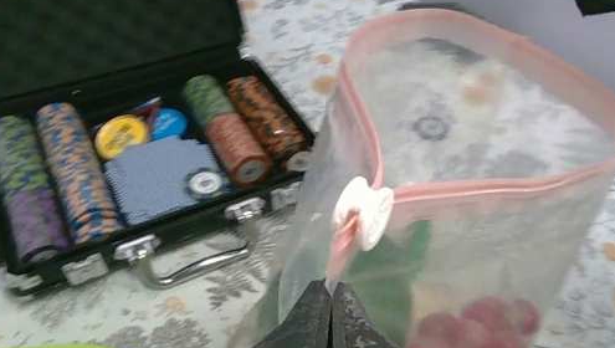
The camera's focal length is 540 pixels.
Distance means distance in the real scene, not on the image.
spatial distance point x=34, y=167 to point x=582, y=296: 502 mm
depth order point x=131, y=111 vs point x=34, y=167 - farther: point x=131, y=111
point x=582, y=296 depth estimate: 454 mm
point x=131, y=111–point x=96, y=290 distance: 205 mm
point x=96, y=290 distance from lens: 448 mm
